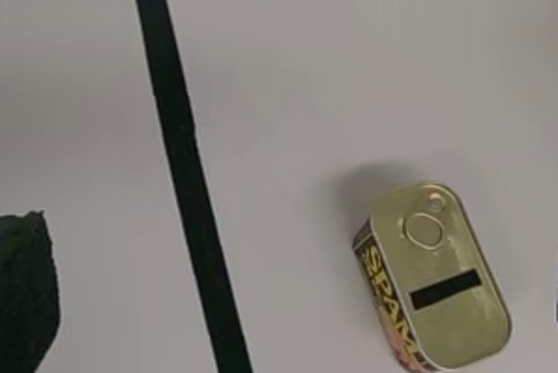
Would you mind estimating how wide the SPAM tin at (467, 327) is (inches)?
Around 2.6in
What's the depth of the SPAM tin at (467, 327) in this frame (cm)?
Around 38.9cm
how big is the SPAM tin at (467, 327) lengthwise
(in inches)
Around 4.0in
